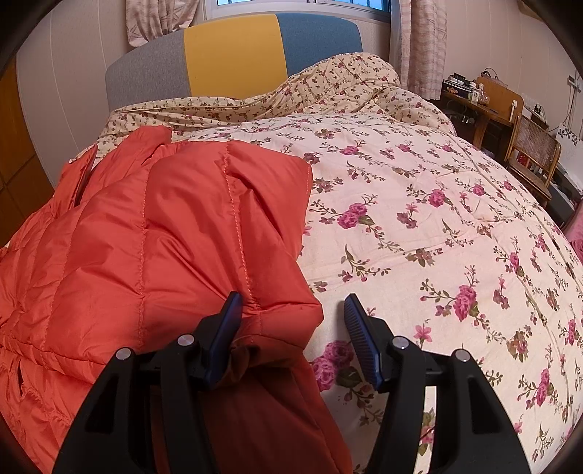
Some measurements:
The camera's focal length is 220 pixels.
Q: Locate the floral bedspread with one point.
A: (x=419, y=219)
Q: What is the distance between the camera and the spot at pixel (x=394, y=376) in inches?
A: 2.4
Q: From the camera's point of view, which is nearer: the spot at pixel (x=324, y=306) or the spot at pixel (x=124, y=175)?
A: spot at pixel (x=324, y=306)
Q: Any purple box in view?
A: No.
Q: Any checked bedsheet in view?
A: No.
